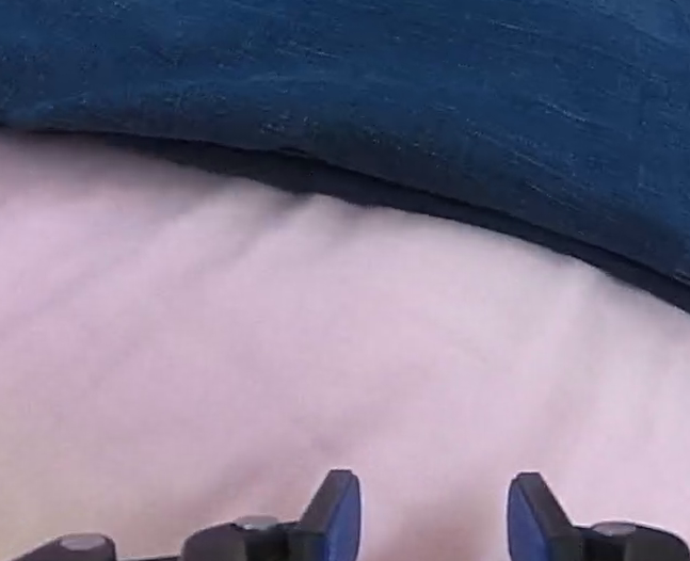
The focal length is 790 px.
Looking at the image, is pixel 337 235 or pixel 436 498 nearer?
pixel 436 498

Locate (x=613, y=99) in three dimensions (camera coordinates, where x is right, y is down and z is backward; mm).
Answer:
(77, -53, -216)

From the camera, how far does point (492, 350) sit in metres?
0.187

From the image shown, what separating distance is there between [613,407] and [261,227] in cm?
10.1

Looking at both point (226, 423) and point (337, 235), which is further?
point (337, 235)

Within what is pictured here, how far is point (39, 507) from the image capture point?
0.151m

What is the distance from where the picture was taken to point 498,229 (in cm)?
21.6

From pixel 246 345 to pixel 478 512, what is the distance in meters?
0.066

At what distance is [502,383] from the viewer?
18.2 cm

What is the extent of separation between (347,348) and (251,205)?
0.171 ft

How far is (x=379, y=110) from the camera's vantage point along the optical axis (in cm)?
21.1

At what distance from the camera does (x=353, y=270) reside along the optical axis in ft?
0.658

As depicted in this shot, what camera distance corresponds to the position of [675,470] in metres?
0.172

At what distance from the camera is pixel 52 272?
190 mm

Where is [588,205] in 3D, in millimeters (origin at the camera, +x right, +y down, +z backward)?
(64, -20, -201)

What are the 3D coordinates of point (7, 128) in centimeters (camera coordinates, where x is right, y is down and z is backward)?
(-10.3, -4.6, -22.4)

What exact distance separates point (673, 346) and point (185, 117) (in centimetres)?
14.6

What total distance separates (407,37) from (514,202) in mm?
61

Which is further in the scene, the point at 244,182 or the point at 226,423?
the point at 244,182

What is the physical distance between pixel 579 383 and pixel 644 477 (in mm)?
28

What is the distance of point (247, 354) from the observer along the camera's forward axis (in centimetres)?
18.4
